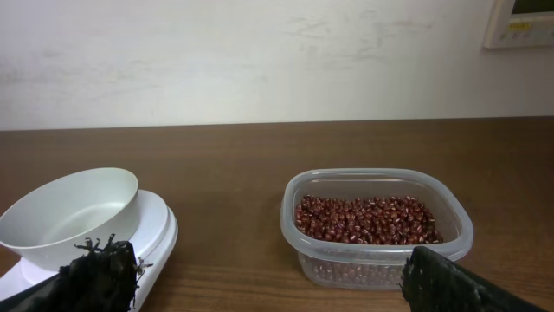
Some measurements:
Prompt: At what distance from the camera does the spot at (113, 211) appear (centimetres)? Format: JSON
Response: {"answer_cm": 32.4}

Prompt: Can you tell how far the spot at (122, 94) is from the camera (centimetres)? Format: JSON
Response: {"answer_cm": 63.1}

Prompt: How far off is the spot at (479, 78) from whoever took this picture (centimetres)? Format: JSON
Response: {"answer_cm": 54.5}

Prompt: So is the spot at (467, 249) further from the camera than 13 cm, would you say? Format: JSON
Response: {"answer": true}

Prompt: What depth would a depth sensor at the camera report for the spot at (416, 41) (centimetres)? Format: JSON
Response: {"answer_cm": 52.5}

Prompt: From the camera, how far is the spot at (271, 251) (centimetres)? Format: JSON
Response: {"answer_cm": 31.5}

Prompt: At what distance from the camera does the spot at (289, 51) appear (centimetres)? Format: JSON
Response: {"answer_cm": 55.6}

